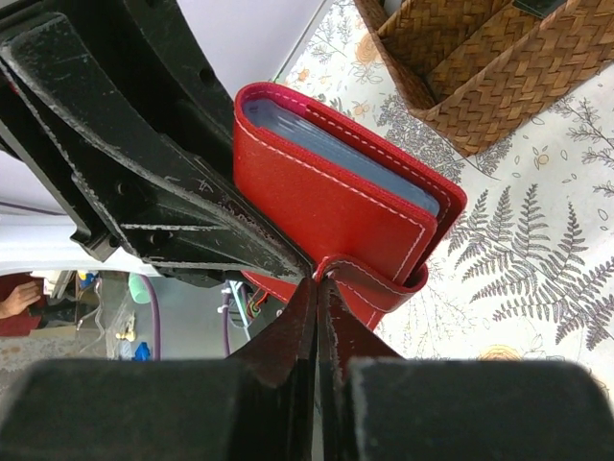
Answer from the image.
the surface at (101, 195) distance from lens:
161 millimetres
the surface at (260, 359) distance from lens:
76 millimetres
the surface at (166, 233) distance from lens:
185 millimetres
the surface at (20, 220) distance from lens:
420 millimetres
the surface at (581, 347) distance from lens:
259 millimetres
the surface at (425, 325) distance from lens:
347 millimetres
